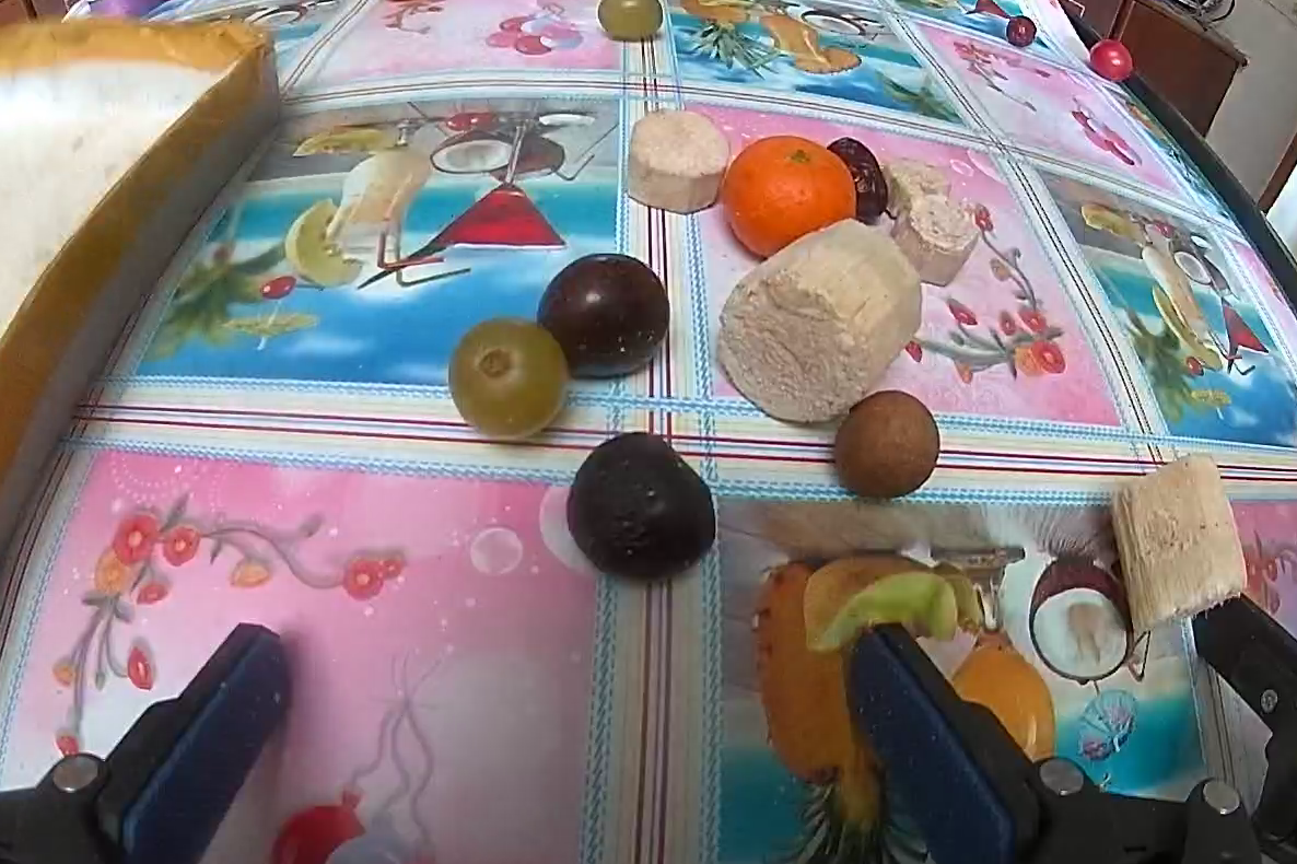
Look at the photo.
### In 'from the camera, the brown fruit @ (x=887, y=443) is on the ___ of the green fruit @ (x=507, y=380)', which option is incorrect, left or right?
left

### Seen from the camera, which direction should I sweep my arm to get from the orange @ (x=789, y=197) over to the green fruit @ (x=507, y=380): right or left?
left

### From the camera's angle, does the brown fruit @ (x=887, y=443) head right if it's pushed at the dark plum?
no

